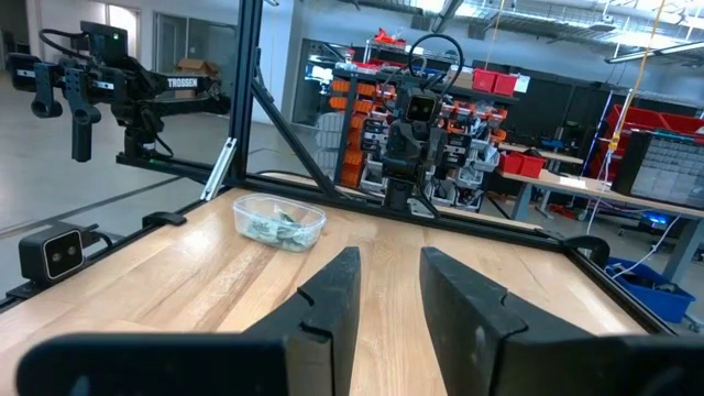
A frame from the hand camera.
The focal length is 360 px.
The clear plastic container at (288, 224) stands 4 centimeters high.
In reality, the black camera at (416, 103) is 5 centimeters wide.
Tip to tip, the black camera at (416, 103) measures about 8 centimeters.
